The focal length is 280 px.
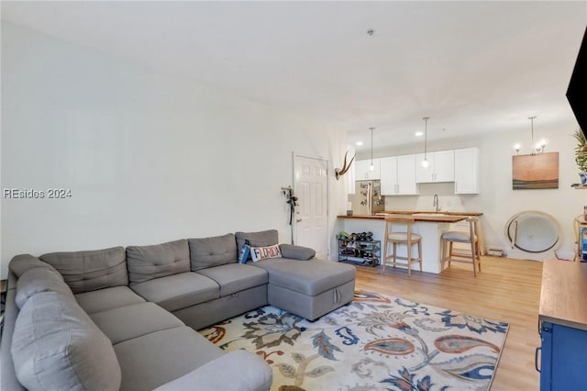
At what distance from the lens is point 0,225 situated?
2213 mm

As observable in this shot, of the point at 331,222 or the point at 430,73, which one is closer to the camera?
the point at 430,73

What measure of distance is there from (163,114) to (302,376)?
2.84 m

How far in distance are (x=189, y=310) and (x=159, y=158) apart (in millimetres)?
1615

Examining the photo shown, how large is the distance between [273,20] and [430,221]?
146 inches

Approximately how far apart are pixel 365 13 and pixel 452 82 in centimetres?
180

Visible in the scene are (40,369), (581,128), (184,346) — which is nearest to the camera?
(40,369)

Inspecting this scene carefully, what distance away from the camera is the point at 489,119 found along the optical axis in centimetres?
497

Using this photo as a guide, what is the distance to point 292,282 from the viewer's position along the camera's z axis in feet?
9.61

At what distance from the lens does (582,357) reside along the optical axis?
1.16 m

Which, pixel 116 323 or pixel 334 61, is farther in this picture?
pixel 334 61

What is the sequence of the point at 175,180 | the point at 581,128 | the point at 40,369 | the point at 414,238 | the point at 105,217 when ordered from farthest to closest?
the point at 414,238
the point at 175,180
the point at 105,217
the point at 581,128
the point at 40,369

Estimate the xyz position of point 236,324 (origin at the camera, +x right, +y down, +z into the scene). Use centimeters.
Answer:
(-56, 126, 279)

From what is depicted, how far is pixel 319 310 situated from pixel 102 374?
7.14ft

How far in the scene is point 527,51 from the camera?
8.67 ft

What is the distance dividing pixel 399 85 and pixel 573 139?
13.9ft

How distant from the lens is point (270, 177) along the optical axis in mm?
4246

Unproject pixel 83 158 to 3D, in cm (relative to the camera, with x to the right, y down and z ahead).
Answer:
(-191, -34, 258)

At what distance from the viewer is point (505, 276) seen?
439cm

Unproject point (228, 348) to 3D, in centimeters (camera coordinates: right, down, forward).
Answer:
(-54, 126, 235)

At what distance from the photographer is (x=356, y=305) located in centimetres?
326

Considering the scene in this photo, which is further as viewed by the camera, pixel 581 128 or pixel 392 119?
pixel 392 119

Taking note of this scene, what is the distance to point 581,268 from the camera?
197cm
